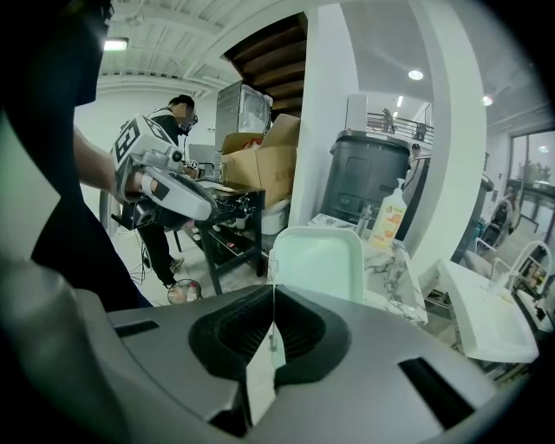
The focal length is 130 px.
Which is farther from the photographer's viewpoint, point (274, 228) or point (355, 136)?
point (274, 228)

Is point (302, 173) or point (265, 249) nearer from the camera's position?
point (302, 173)

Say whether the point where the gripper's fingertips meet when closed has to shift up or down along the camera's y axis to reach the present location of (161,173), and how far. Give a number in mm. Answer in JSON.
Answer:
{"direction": "up", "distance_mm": 112}

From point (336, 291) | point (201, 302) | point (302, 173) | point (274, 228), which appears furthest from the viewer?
point (274, 228)

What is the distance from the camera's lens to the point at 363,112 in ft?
4.224

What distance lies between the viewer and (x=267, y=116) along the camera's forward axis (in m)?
1.492

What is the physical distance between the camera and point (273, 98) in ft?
6.207

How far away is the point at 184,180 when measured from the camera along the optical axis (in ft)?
0.575

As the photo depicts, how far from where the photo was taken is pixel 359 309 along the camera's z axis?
0.057m

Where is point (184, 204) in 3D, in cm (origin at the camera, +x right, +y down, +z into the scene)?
(-11.1, -1.9, 13.8)

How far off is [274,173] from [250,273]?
994 millimetres

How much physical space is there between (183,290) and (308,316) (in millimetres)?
1143

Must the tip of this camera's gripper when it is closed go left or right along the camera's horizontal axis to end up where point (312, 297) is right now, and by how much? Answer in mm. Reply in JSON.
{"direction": "right", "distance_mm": 32}

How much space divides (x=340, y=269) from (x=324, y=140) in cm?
124.1

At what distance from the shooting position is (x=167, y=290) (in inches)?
34.93

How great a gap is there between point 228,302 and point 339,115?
1857 mm

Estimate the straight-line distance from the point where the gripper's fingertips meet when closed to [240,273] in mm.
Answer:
1311

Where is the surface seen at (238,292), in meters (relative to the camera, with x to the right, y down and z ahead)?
(-0.029, 0.054, 0.088)

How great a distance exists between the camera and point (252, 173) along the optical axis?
933 millimetres

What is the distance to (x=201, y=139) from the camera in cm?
252.1

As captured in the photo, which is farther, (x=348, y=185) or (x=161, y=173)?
(x=348, y=185)

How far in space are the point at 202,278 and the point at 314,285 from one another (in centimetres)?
137.1

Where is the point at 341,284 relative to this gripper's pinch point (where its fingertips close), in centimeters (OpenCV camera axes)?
(7.5, 1.5, 1.5)

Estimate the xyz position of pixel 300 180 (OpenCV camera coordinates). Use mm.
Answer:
(183, -301, 978)

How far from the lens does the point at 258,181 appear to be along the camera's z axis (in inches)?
36.52

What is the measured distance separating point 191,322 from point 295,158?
1303 mm

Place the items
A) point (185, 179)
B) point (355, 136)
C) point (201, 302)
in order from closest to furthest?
point (201, 302) → point (185, 179) → point (355, 136)
